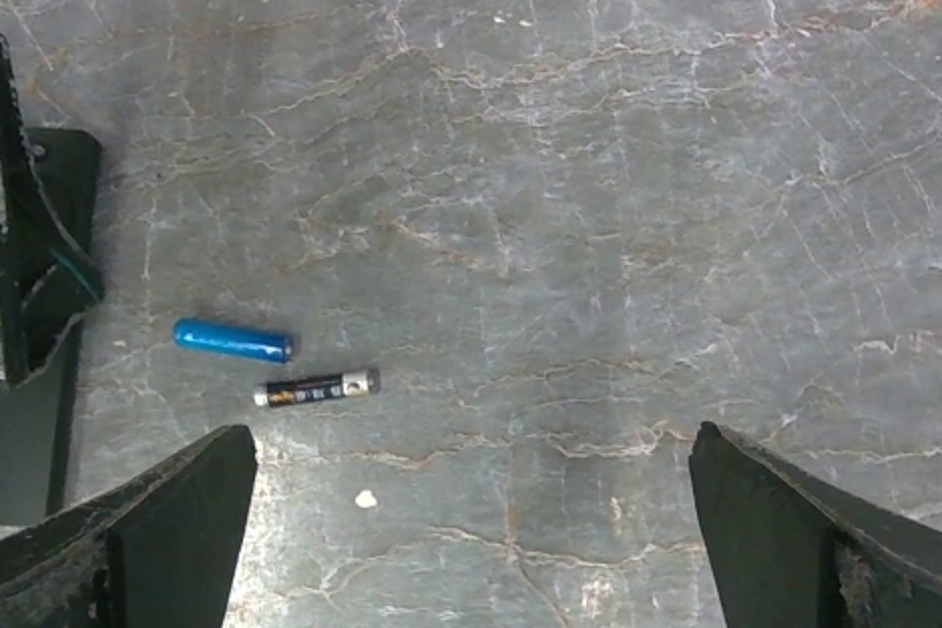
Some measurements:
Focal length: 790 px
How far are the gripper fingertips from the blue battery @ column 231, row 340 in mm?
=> 166 millimetres
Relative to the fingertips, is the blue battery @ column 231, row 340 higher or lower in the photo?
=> Higher
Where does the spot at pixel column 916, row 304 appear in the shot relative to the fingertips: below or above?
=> Above
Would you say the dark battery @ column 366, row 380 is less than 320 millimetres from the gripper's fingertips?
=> Yes
